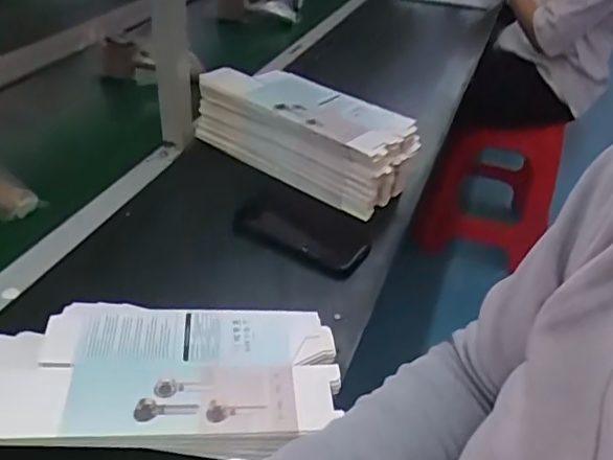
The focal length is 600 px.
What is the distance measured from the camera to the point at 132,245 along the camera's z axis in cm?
69.2

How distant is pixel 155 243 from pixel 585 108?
1.311 metres

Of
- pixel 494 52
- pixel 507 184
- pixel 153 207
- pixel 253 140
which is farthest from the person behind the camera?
pixel 507 184

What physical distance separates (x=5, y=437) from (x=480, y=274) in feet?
4.588

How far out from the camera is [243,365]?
1.521 feet

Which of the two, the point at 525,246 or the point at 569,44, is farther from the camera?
the point at 525,246

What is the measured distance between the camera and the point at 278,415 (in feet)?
1.402

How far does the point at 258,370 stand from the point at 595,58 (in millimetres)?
1363

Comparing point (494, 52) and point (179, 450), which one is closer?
point (179, 450)

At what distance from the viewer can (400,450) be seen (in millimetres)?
356

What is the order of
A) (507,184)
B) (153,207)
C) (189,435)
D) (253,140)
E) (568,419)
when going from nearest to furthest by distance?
(568,419) → (189,435) → (153,207) → (253,140) → (507,184)

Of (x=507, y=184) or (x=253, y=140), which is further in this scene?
(x=507, y=184)

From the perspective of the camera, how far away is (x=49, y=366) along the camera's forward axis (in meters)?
0.440

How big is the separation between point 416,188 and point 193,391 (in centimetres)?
42.8

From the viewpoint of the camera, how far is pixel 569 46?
1433mm

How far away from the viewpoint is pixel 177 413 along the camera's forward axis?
0.423m

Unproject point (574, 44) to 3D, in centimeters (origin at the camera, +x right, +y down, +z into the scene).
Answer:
(64.0, -44.3, 142.8)

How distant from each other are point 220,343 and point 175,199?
274mm

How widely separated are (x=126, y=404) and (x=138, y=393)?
0.45 inches

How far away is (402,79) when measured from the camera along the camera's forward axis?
3.639 ft

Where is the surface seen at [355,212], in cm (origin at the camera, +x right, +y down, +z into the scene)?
(5.8, -2.0, 71.0)

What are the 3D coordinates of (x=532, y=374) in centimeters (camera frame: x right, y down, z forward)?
(10.4, 6.7, 27.5)

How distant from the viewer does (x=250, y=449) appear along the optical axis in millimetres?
422
